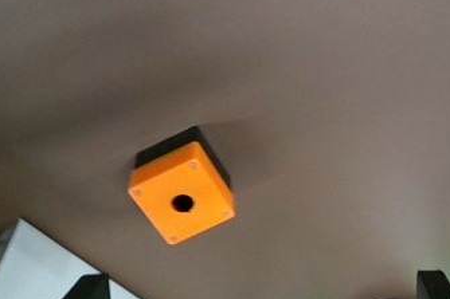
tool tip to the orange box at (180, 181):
0.329 m
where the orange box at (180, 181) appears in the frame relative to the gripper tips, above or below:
above
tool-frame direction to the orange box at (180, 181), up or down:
down
